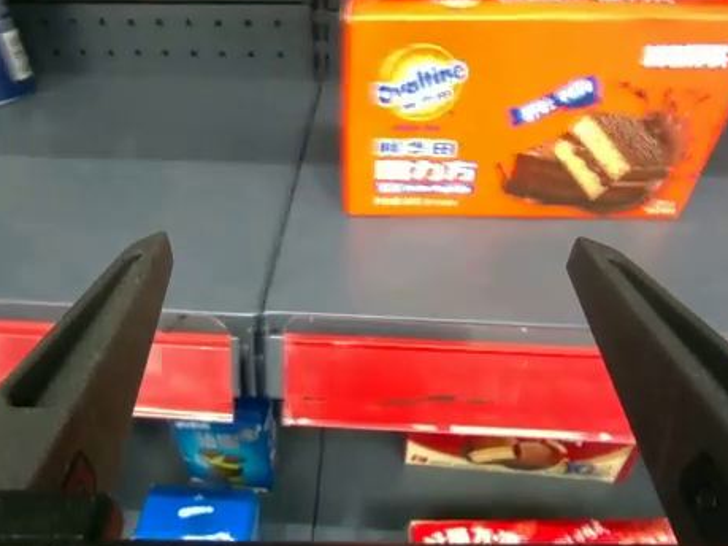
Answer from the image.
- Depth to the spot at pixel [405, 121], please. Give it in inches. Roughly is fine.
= 10
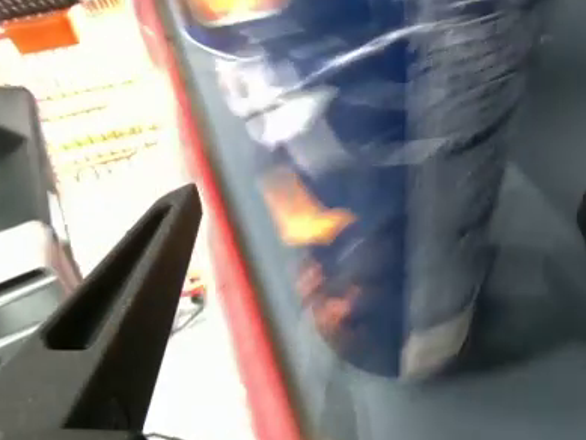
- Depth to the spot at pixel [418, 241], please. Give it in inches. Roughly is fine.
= 5
